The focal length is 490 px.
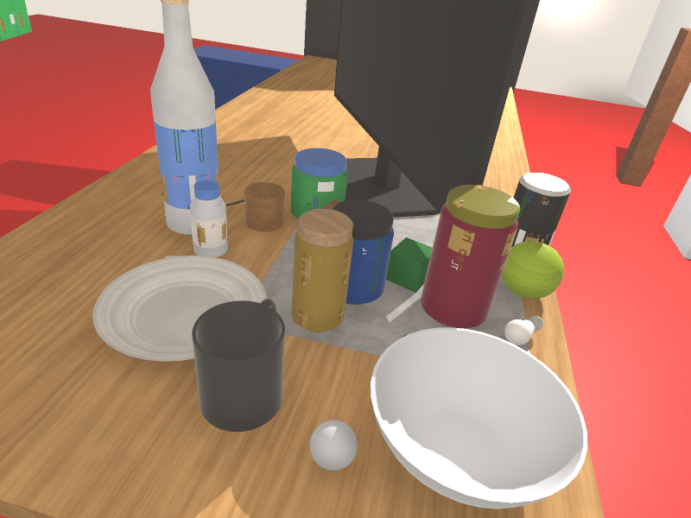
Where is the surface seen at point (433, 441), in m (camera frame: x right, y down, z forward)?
(0.077, 0.161, 0.428)

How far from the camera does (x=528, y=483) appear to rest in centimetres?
38.6

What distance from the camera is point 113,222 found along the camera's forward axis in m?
0.683

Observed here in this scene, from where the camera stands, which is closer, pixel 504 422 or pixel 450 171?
pixel 504 422

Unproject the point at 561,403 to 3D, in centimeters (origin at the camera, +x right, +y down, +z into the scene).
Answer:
(18.6, 12.5, 41.8)

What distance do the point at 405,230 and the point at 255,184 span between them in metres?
0.236

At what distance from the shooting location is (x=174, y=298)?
1.816 ft

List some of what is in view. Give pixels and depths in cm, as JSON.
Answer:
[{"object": "bulb", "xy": [523, 330], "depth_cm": 53.3}, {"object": "cube", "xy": [408, 264], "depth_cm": 59.9}, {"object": "can", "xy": [539, 206], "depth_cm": 62.7}, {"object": "cylinder", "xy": [264, 206], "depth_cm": 67.7}]

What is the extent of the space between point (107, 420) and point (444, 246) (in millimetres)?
361

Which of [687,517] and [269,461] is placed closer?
[269,461]

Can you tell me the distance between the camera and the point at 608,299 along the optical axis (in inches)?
72.55

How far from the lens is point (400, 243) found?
0.622 meters

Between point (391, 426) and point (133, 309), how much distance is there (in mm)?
306

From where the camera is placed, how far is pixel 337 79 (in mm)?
1018

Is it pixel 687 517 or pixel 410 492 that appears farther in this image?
pixel 687 517

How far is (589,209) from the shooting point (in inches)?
98.36

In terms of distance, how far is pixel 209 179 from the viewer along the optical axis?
647 mm

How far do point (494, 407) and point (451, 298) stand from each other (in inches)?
4.99
